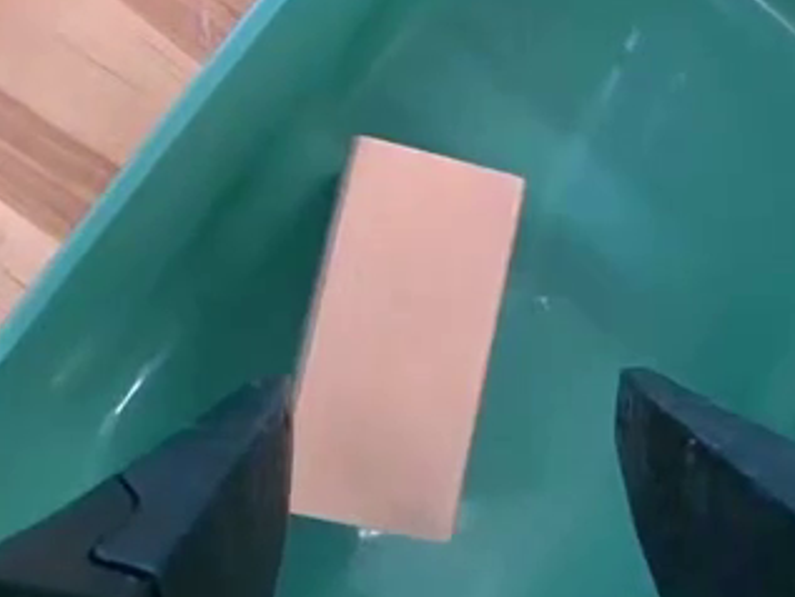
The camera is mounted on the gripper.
Looking at the tan block, how wide is it in cm? Digits only.
3.0
Determine the length of the tan block. Answer in cm. Digits only.
6.1
Give me the range from the camera to the teal bin. Answer in cm. Digits only.
17.4
Camera-to-tan block range in cm? Digits only.
13.1
